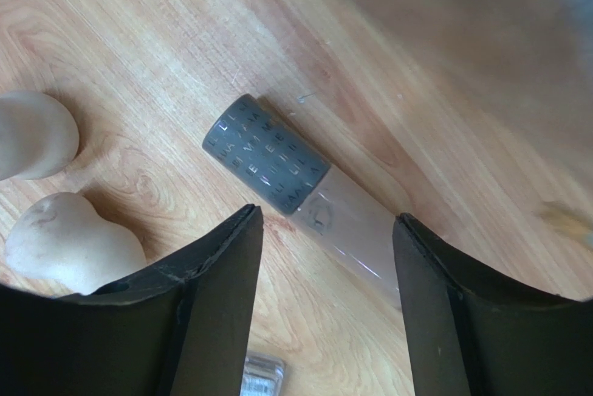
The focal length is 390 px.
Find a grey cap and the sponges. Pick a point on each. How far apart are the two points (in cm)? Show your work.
Grey cap: pixel (268, 153), depth ≈ 15.4 cm
Sponges: pixel (1, 136), depth ≈ 14.3 cm
Gap in the image plane ≈ 9.7 cm
Depth gap = 15.4 - 14.3 = 1.1 cm
Total distance = √(gap in the image plane² + depth gap²) = √(9.7² + 1.1²) = 9.8 cm
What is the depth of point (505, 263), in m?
0.19
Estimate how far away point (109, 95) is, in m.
0.18
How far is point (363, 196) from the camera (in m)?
0.17
